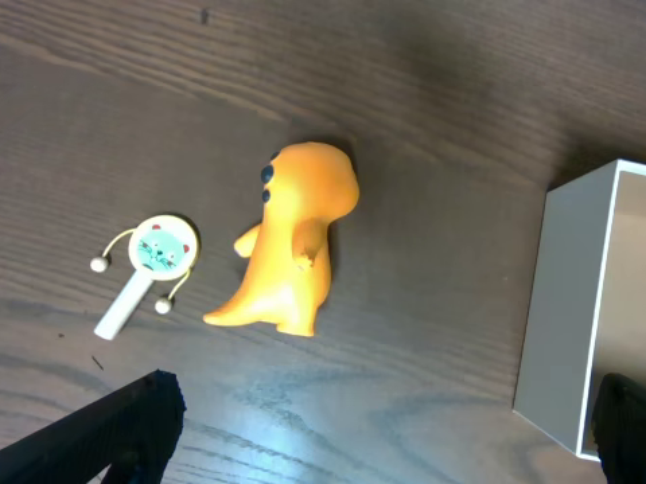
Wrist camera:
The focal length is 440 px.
1. Are my finger tips less than 0.09 m off from the orange toy at (311, 194)? Write 1 for yes and 0 for no.
0
2. Are my finger tips less than 0.67 m off from the small white rattle toy at (164, 241)? Write 1 for yes and 0 for no.
1
